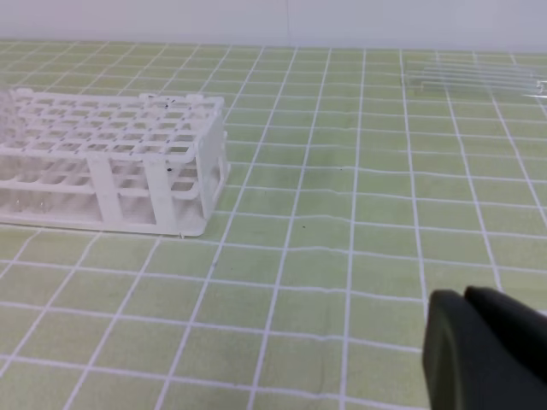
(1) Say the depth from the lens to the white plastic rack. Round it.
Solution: about 0.35 m
